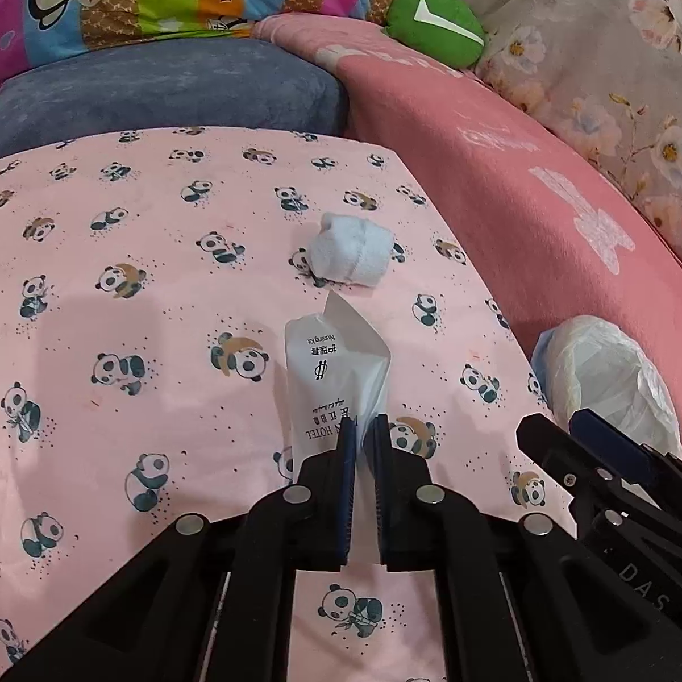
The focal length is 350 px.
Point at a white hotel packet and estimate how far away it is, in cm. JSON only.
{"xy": [331, 373], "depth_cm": 13.5}
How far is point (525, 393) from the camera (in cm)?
26.6
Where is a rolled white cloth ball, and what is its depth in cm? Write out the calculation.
Position in the image: (352, 250)
Opposite edges: (309, 241), (390, 259)
Span in pixels = √((390 − 309)² + (259 − 241)²) = 83 px
Actual span ≈ 5.6 cm
Depth = focal length × actual span / span in pixels = 350 × 5.6 / 83 = 23.6 cm
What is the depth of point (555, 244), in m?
0.414
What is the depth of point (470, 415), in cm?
23.5
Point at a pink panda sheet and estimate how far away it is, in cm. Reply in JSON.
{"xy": [107, 284], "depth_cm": 18.7}
